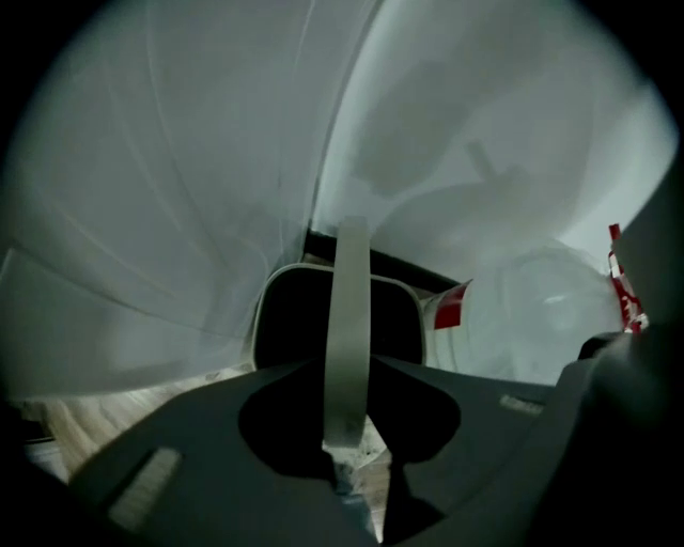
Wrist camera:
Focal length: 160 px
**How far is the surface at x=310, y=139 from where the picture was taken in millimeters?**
137 mm

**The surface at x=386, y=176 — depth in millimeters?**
227 mm

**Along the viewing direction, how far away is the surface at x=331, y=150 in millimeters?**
203 mm

